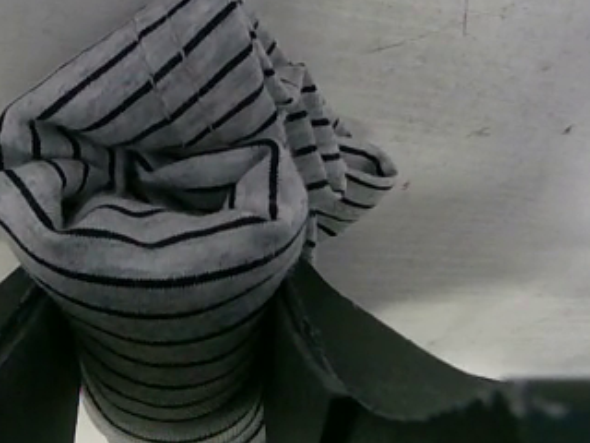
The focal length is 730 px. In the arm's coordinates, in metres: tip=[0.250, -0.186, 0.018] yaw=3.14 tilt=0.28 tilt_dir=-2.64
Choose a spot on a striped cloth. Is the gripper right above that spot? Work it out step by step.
Striped cloth: at (161, 179)
Spot straight below the gripper: (176, 239)
Gap right in the picture ≈ -0.005 m
Gap up in the picture ≈ 0.030 m
Picture right, in the arm's axes = (cos(yaw), sin(yaw)) = (cos(3.14), sin(3.14)) = (-1.000, 0.002)
Picture up, in the arm's axes = (-sin(yaw), cos(yaw)) = (-0.002, -1.000)
Move = gap right · picture right + gap up · picture up = -0.005 · (-1.000, 0.002) + 0.030 · (-0.002, -1.000) = (0.005, -0.030) m
Goal = tip + move = (0.250, -0.186) + (0.005, -0.030) = (0.255, -0.216) m
Distance to move = √(0.005² + (-0.030)²) = 0.030 m
Lined up (within 0.02 m)? 0.030 ≥ 0.02, so no
